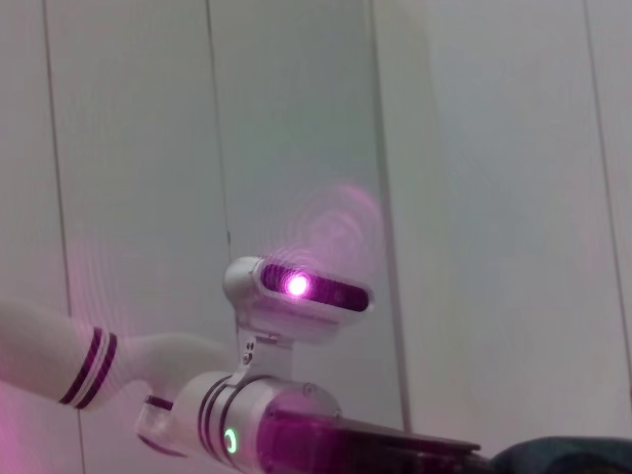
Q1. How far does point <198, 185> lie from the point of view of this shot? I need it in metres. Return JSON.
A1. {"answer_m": 1.26}

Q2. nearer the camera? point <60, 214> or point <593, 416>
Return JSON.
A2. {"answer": "point <593, 416>"}

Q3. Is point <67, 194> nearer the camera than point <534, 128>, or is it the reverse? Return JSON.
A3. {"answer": "point <534, 128>"}

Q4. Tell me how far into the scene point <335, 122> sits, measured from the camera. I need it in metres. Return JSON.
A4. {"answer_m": 1.28}

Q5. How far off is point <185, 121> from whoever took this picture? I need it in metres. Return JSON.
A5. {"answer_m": 1.27}

